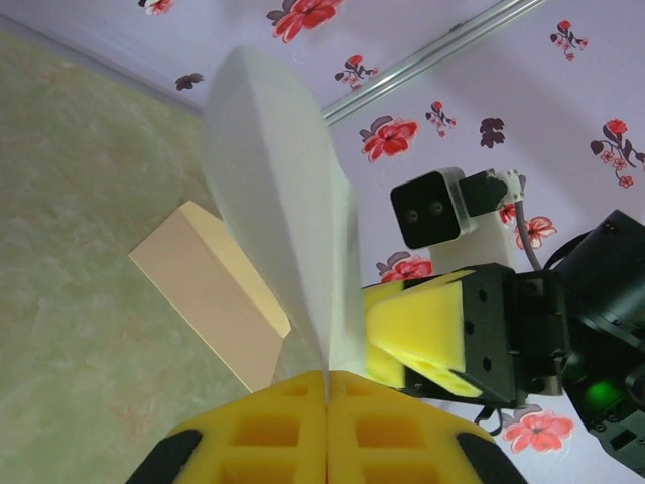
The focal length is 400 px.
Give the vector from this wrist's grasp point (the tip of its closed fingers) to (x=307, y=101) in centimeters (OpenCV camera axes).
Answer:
(-0.5, -6.9, 1.5)

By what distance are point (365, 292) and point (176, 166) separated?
36.9 cm

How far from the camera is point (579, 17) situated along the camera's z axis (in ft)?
2.24

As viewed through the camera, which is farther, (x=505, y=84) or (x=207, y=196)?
(x=505, y=84)

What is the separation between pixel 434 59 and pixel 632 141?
1.206 ft

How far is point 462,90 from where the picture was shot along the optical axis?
0.75m

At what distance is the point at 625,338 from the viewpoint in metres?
0.23

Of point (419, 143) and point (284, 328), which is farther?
point (419, 143)

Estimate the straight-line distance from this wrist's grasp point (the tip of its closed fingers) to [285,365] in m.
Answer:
0.45

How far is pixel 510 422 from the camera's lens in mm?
693

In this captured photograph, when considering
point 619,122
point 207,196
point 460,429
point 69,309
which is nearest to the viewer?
point 460,429

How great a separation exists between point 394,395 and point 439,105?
780 mm

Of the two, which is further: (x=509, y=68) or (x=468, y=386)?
(x=509, y=68)

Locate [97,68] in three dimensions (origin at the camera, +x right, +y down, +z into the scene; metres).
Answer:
(-0.257, -0.198, 0.447)

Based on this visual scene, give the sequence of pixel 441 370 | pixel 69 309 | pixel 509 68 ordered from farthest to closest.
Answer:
pixel 509 68 > pixel 69 309 > pixel 441 370

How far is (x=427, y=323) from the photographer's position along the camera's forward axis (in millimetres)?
154

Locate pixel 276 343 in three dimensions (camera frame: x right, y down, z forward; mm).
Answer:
(-60, 134, 521)

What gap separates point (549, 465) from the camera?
2.202 ft

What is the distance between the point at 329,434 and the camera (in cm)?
6.5

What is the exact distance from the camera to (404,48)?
729 millimetres

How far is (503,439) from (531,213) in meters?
0.41

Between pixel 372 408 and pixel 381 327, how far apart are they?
0.08 metres

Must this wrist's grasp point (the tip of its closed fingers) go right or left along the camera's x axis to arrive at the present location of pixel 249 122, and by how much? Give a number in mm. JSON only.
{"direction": "left", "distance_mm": 19}

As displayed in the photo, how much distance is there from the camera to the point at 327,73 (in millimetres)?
700

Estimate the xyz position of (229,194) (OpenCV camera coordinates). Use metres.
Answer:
(-0.022, -0.011, 0.094)

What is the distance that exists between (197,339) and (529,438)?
2.017 ft

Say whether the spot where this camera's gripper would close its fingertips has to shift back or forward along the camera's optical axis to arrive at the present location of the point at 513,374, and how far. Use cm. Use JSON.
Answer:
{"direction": "forward", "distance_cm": 8.1}
